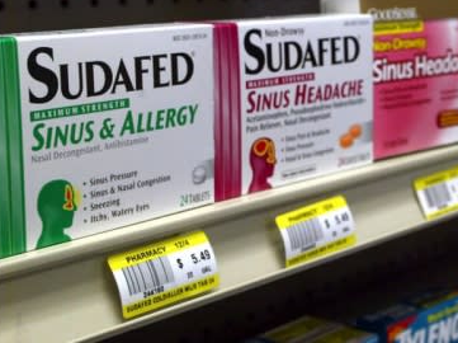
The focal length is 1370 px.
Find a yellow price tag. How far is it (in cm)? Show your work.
Position in the image: (164, 273)
Edge pixels: (118, 289), (213, 255)
Size in the image = sqrt((213 - 118)^2 + (289 - 255)^2) = 101 px
Physical size: about 4.4 cm
Depth = focal length * physical size / size in the image = 1370 * 4.4 / 101 = 59.7 cm
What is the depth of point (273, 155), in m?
0.667
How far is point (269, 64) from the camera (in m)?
0.657
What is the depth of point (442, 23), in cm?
77.2
